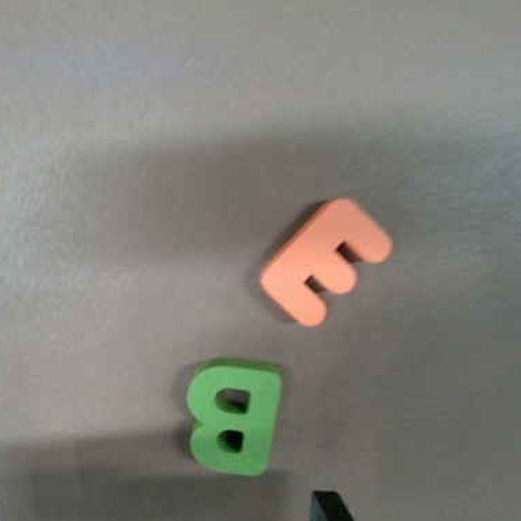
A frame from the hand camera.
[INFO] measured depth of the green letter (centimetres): 15.7
